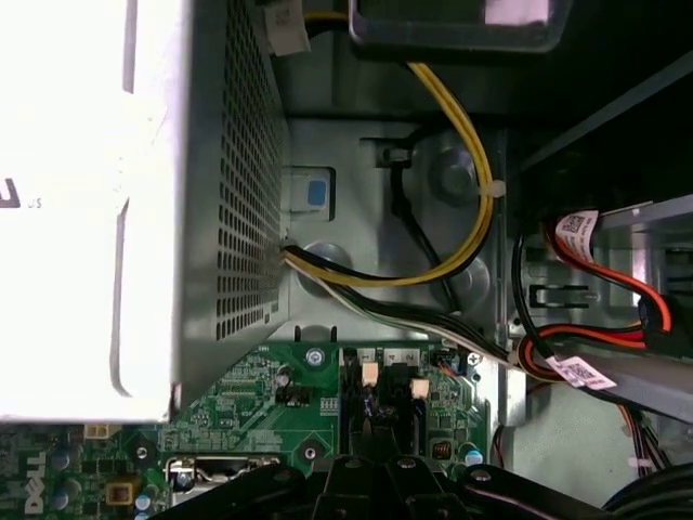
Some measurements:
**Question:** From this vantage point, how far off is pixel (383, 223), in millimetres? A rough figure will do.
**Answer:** About 210mm.

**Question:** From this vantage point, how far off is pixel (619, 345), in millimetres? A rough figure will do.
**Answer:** About 141mm.

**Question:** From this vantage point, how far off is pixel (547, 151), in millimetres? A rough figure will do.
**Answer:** About 180mm.

